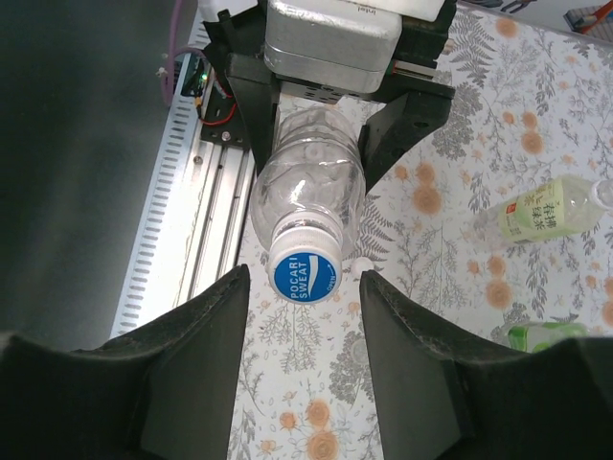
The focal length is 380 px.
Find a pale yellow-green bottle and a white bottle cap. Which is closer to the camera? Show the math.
Pale yellow-green bottle: pixel (569, 205), depth ~ 39.4 cm
White bottle cap: pixel (305, 264), depth ~ 14.4 cm
Depths: 14.4 < 39.4
Answer: white bottle cap
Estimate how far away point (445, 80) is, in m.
0.613
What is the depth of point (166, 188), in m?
0.503
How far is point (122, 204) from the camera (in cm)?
49.0
